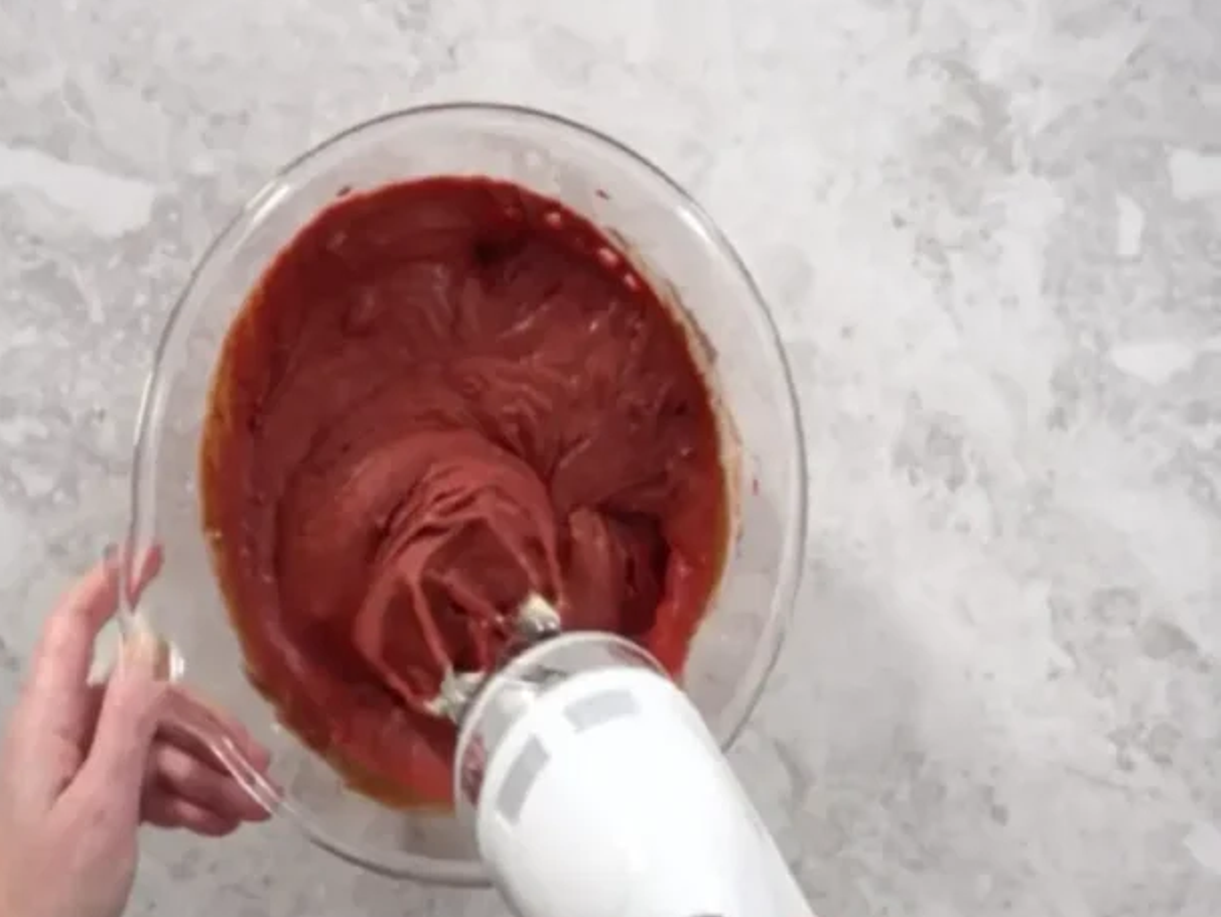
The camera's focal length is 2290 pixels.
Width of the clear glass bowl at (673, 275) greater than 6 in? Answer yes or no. Yes.
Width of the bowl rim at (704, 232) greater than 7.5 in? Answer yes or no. Yes.
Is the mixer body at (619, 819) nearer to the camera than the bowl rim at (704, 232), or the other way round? The mixer body.
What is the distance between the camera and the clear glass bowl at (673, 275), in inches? Approx. 34.9 in.
